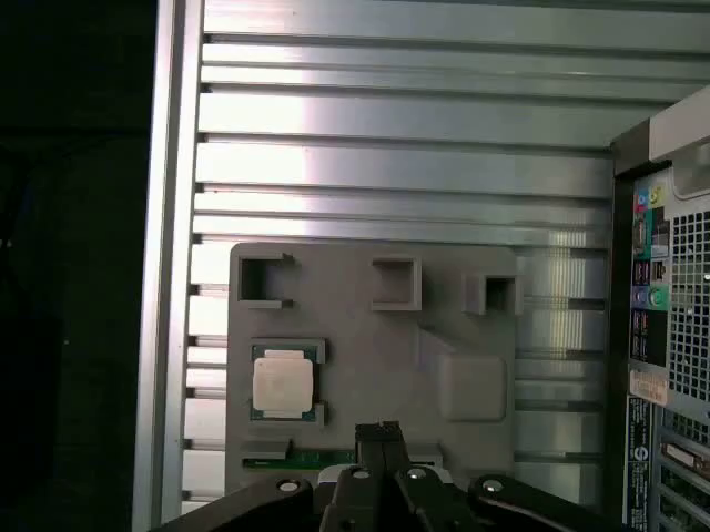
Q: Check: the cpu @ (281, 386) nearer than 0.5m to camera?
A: Yes
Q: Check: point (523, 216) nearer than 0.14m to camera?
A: No
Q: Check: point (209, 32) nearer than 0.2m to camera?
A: No
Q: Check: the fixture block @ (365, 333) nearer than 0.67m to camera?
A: Yes
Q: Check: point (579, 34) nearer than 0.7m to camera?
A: Yes
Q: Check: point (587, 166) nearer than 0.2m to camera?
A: No
